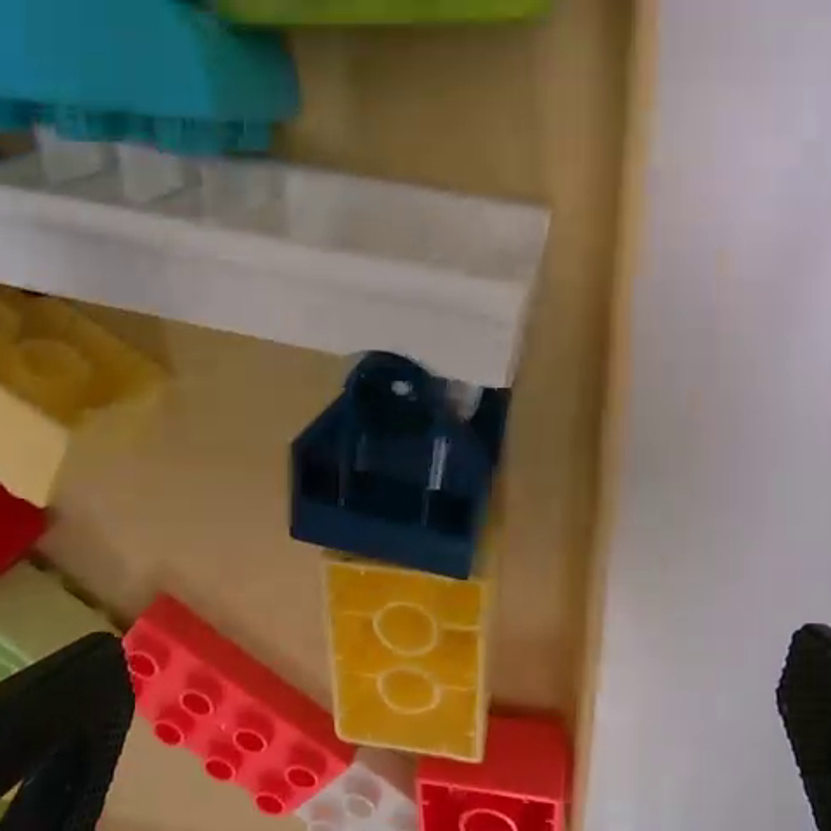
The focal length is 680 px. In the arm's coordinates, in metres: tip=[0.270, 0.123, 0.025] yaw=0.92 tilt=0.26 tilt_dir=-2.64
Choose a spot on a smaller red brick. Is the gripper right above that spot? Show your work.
Smaller red brick: pixel (494, 778)
Spot straight below the gripper: (498, 549)
Offset right in the picture ~ -0.001 m
Offset up in the picture ~ -0.060 m
Picture right, in the arm's axes = (cos(yaw), sin(yaw)) = (cos(0.92), sin(0.92)) = (0.606, 0.796)
Picture up, in the arm's axes = (-sin(yaw), cos(yaw)) = (-0.796, 0.606)
Move = offset right * picture right + offset up * picture up = -0.001 * (0.606, 0.796) + (-0.060) * (-0.796, 0.606) = (0.047, -0.037) m
New position = tip + move = (0.270, 0.123) + (0.047, -0.037) = (0.317, 0.086) m
Length of the move = sqrt(0.047**2 + (-0.037)**2) = 0.060 m
Lined up (within 0.02 m)? 0.060 >= 0.02, so no
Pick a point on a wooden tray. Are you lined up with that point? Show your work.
Wooden tray: pixel (605, 504)
Spot straight below the gripper: (498, 549)
Offset right in the picture ~ 0.018 m
Offset up in the picture ~ 0.001 m
Picture right, in the arm's axes = (cos(yaw), sin(yaw)) = (cos(0.92), sin(0.92)) = (0.606, 0.796)
Picture up, in the arm's axes = (-sin(yaw), cos(yaw)) = (-0.796, 0.606)
Move = offset right * picture right + offset up * picture up = 0.018 * (0.606, 0.796) + 0.001 * (-0.796, 0.606) = (0.010, 0.015) m
New position = tip + move = (0.270, 0.123) + (0.010, 0.015) = (0.280, 0.138) m
Length of the move = sqrt(0.010**2 + 0.015**2) = 0.018 m
Lined up (within 0.02 m)? 0.018 < 0.02, so yes
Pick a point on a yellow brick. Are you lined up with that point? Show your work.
Yellow brick: pixel (407, 667)
Spot straight below the gripper: (498, 549)
Offset right in the picture ~ -0.018 m
Offset up in the picture ~ -0.029 m
Picture right, in the arm's axes = (cos(yaw), sin(yaw)) = (cos(0.92), sin(0.92)) = (0.606, 0.796)
Picture up, in the arm's axes = (-sin(yaw), cos(yaw)) = (-0.796, 0.606)
Move = offset right * picture right + offset up * picture up = -0.018 * (0.606, 0.796) + (-0.029) * (-0.796, 0.606) = (0.012, -0.032) m
New position = tip + move = (0.270, 0.123) + (0.012, -0.032) = (0.282, 0.091) m
Length of the move = sqrt(0.012**2 + (-0.032)**2) = 0.034 m
Lined up (within 0.02 m)? 0.034 >= 0.02, so no
